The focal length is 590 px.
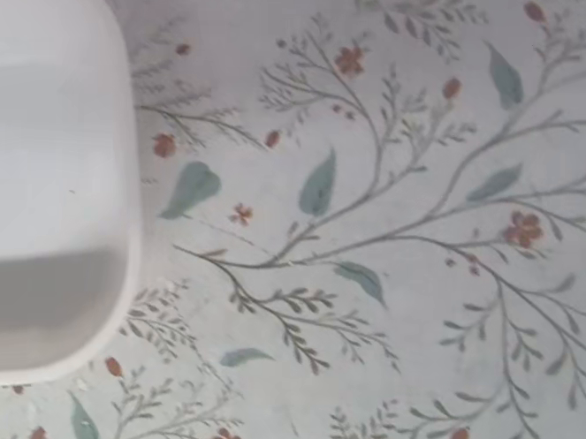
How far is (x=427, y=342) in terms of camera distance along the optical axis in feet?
1.02

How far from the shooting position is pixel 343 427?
0.978 feet

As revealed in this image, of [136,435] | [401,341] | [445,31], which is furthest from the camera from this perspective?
[445,31]

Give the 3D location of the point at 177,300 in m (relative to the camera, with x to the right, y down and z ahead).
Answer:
(-0.056, 0.037, 0.289)

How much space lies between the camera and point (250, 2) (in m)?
0.31

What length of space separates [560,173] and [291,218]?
0.12 metres

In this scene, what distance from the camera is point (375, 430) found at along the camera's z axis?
30.1 centimetres

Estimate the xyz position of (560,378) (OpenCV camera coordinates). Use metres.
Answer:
(0.110, 0.067, 0.321)

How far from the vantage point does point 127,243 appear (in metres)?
0.22

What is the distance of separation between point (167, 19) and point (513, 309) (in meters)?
0.21

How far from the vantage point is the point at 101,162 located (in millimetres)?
286

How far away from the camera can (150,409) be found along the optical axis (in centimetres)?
27.9

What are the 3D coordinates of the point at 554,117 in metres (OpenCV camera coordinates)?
(0.111, -0.043, 0.337)

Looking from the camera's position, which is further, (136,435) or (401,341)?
(401,341)

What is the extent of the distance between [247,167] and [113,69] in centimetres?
9.3

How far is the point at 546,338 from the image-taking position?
1.058 ft

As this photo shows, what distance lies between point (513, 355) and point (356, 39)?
155mm

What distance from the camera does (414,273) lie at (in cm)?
31.4

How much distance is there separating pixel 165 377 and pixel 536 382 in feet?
0.54

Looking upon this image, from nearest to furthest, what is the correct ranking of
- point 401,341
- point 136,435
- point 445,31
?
1. point 136,435
2. point 401,341
3. point 445,31

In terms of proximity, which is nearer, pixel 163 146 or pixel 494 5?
pixel 163 146

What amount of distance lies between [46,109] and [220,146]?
8.9 centimetres

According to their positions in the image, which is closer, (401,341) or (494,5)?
(401,341)
